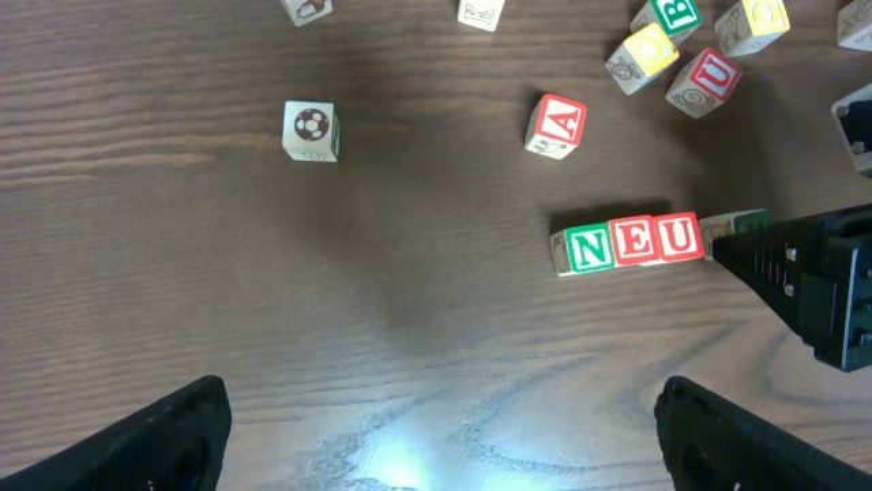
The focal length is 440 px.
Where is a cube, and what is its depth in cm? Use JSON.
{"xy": [309, 137], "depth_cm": 27.4}
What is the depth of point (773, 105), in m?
0.335
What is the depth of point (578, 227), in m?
0.310
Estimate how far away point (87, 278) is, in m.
0.283
